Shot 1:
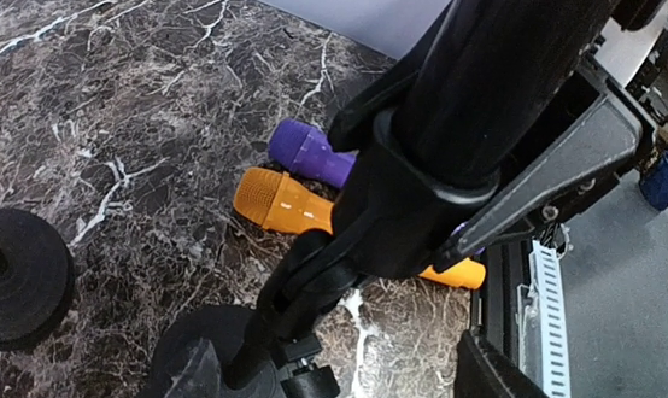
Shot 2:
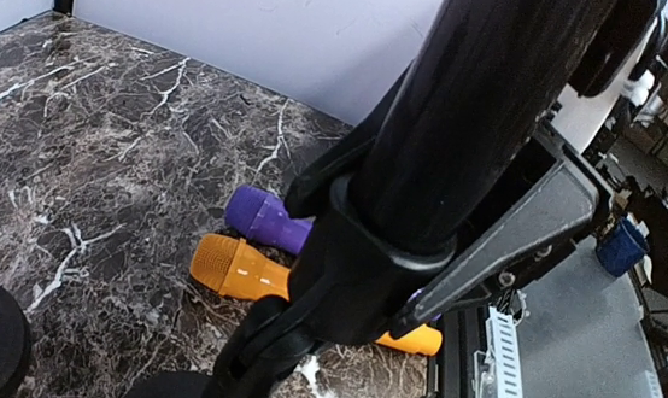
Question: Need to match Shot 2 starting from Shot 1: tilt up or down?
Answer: Up.

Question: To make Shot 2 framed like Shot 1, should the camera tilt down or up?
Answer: Down.

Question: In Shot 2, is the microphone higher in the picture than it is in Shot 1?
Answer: No.

